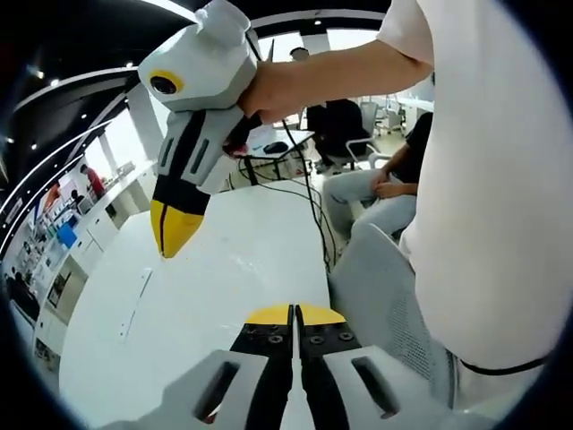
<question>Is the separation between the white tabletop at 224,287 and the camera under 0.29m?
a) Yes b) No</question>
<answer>b) No</answer>
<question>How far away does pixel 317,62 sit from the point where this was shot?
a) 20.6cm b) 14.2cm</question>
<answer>b) 14.2cm</answer>
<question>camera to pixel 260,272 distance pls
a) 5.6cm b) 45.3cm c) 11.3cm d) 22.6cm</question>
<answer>b) 45.3cm</answer>
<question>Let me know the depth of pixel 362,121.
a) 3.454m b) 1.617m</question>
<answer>b) 1.617m</answer>
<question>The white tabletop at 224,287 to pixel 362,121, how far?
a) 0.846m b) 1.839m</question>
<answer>b) 1.839m</answer>
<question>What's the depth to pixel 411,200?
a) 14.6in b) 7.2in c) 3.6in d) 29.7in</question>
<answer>d) 29.7in</answer>
